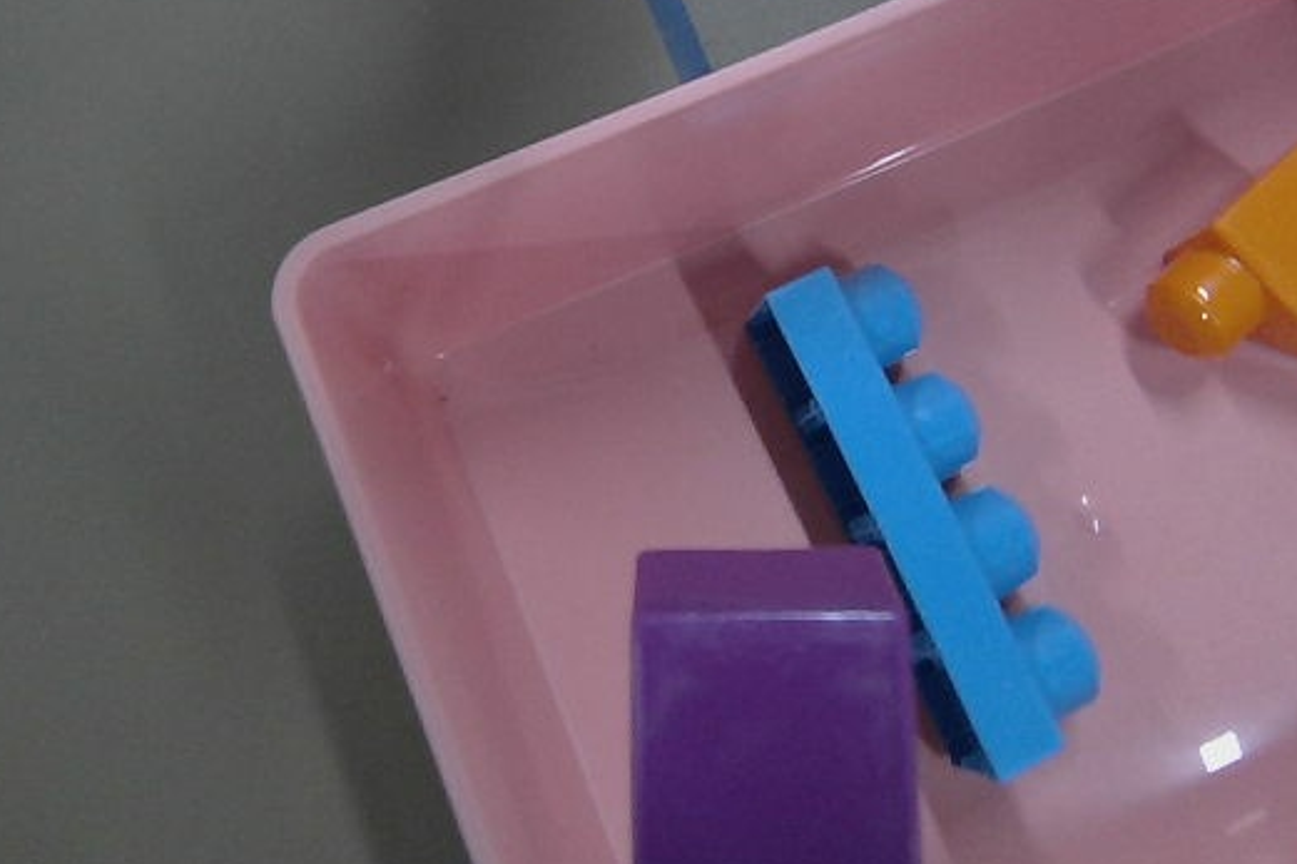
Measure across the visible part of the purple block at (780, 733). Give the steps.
Actual size ≈ 2.8 cm
Edge pixels: (633, 733), (912, 733)
Size in the image = 912 - 633 = 279 px
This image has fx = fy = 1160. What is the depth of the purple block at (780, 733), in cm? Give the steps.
Distance from the camera = focal length · actual size / size in the image = 1160 · 2.8 / 279 = 11.6 cm
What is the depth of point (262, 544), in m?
0.316
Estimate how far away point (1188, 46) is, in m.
0.347
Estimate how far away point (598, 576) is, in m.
0.315
